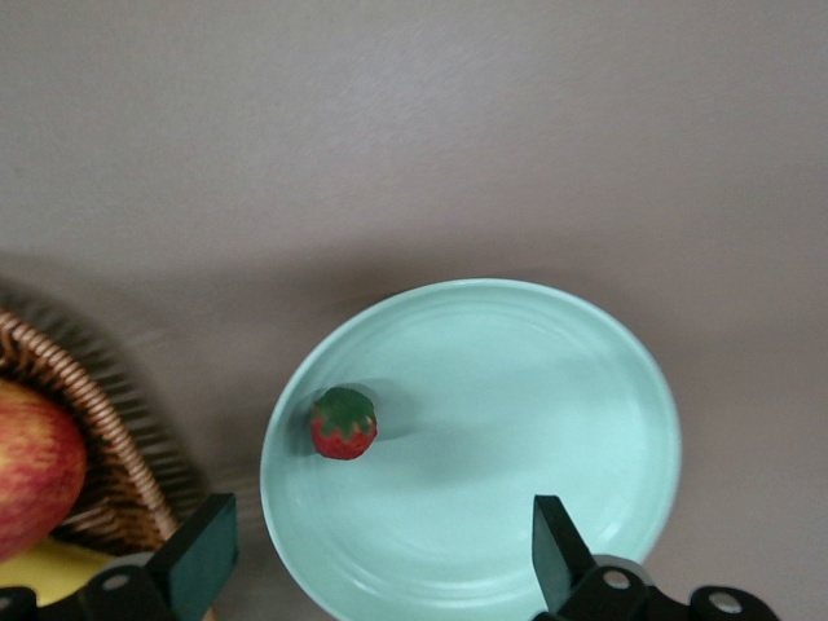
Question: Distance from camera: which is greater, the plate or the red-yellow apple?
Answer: The plate.

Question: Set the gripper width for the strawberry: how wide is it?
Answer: Around 1.2 inches.

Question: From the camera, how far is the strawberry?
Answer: Around 8.7 inches.

